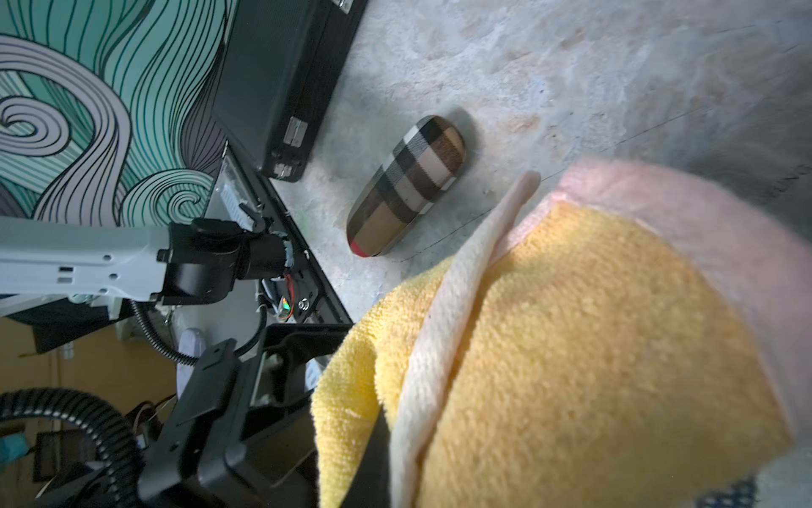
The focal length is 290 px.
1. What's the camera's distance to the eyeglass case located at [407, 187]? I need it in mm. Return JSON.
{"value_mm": 274}
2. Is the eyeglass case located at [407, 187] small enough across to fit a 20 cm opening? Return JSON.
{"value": true}
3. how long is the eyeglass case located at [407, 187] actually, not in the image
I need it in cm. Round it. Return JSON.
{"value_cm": 16}
